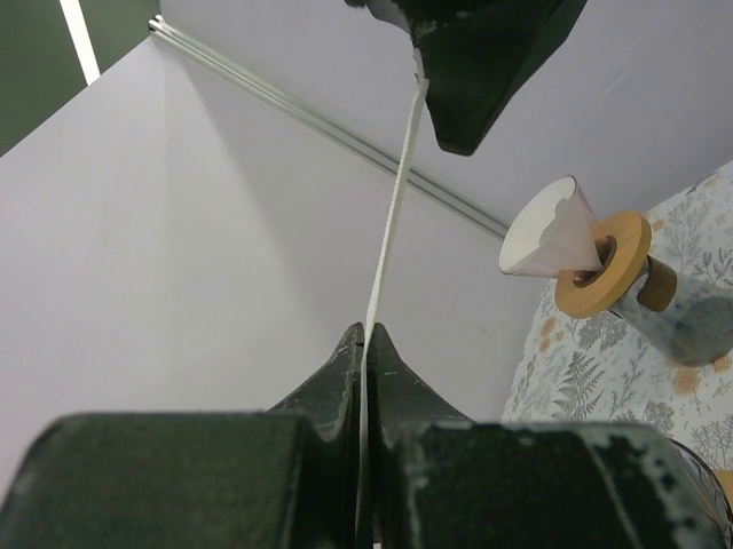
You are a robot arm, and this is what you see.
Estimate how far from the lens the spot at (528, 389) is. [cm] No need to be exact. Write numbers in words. Seventy-three centimetres
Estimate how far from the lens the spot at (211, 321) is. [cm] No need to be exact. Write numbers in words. Seventy-one centimetres
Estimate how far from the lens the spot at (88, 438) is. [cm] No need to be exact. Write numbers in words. Three centimetres
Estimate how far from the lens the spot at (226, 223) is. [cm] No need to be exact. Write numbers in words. Seventy-eight centimetres
